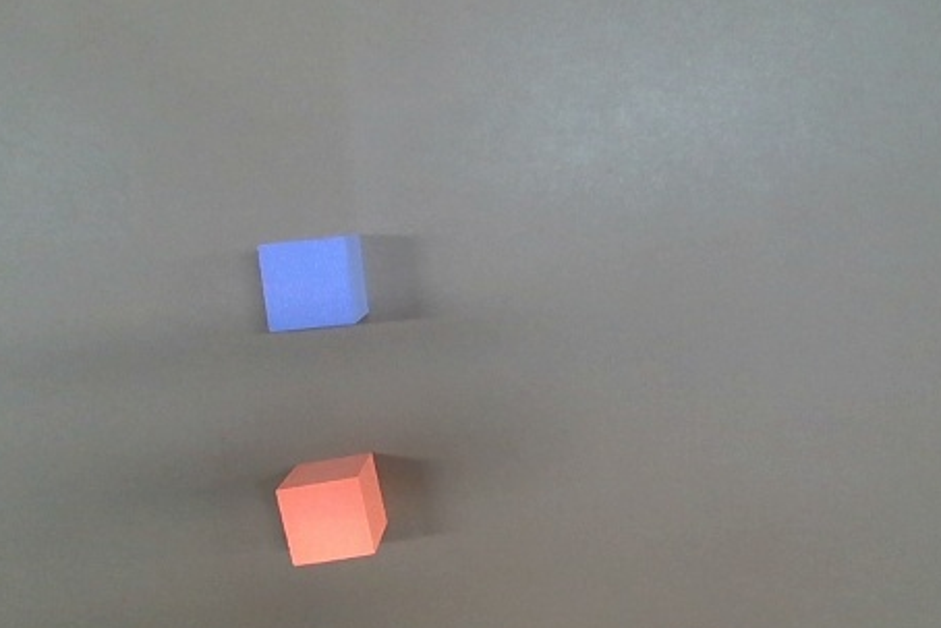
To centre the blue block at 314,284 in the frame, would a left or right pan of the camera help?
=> left
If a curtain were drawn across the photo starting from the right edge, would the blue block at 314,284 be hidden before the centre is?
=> no
